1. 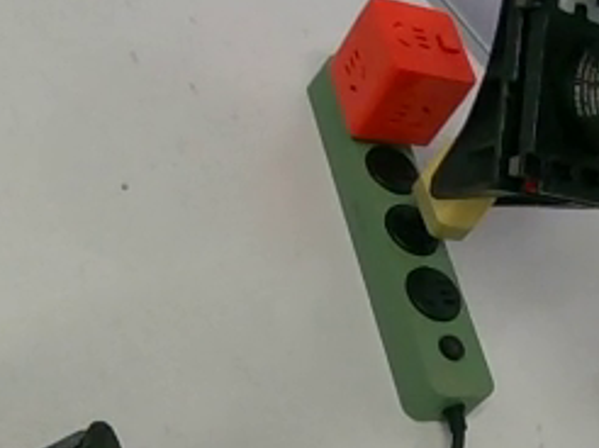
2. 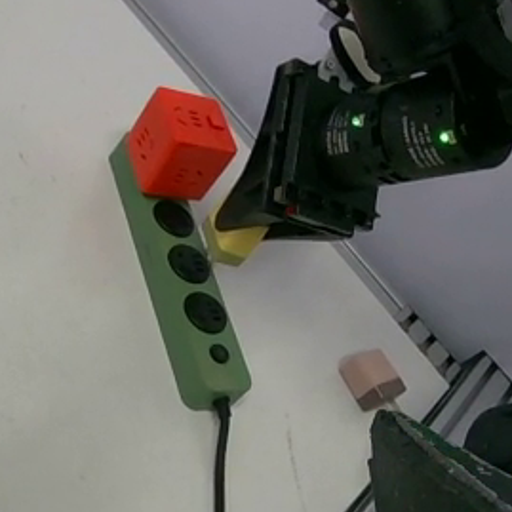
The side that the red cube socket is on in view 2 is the left.
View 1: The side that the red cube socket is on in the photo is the right.
